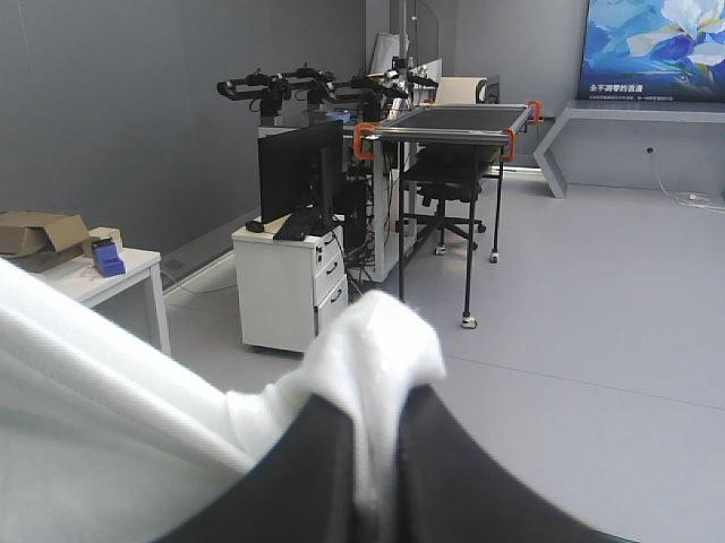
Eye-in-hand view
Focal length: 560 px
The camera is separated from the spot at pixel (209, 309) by 9.9 ft.
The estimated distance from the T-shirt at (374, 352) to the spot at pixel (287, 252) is 7.6 ft.
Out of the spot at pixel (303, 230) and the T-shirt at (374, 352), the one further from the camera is the spot at pixel (303, 230).
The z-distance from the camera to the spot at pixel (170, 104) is 10.0 ft.
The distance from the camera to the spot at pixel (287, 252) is 7.9 ft.
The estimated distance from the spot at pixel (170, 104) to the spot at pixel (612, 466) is 8.7 ft.
